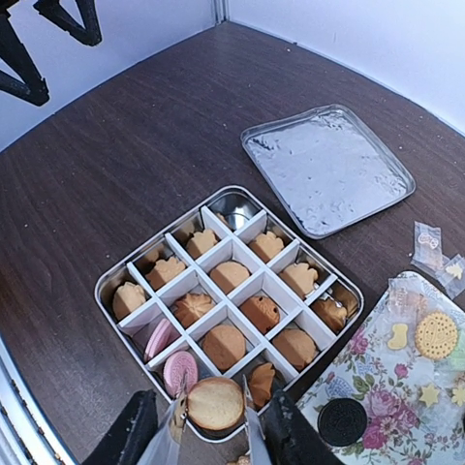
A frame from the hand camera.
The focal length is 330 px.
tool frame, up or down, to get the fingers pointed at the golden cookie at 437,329 Down.
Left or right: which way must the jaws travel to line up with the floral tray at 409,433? Right.
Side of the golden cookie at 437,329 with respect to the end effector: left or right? Right.
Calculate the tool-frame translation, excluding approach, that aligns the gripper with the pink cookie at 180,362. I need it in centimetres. 2 centimetres to the left; 12 centimetres down.
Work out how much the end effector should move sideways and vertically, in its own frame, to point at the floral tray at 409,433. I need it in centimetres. 19 centimetres to the right; 18 centimetres down.
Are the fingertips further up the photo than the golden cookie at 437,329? No.
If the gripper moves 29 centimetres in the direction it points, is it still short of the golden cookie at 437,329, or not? No.
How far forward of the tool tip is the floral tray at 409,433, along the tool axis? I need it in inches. 3 inches.
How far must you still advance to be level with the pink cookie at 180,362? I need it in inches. 5 inches.
